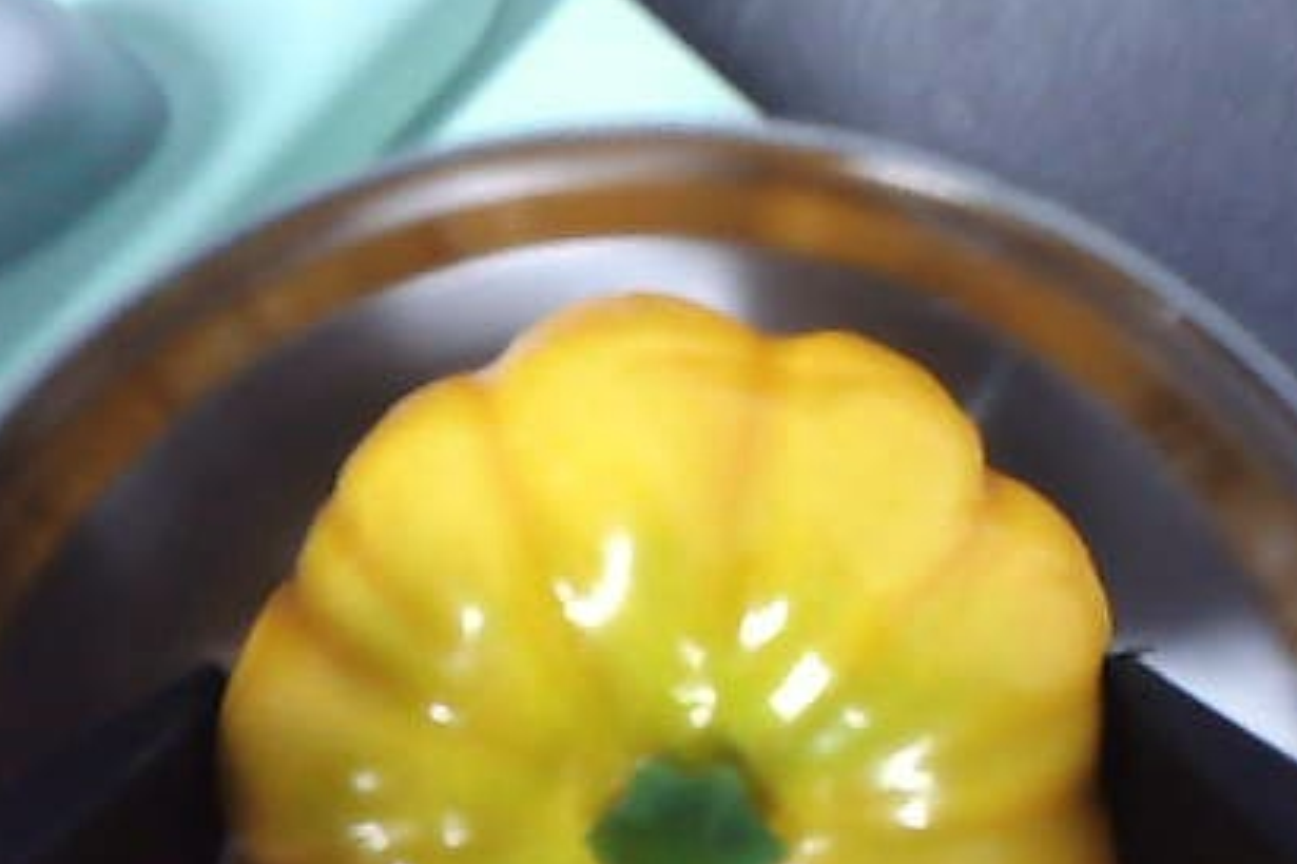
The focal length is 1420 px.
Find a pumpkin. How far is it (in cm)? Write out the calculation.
Pixel: (688, 837)
Edges: (223, 713), (1096, 713)
Apparent size = 1096 - 223 = 873 px
Real size ≈ 7.0 cm
Depth = focal length · real size / apparent size = 1420 · 7.0 / 873 = 11.4 cm
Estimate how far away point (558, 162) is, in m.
0.127
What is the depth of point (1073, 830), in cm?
11.2
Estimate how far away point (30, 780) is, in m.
0.099
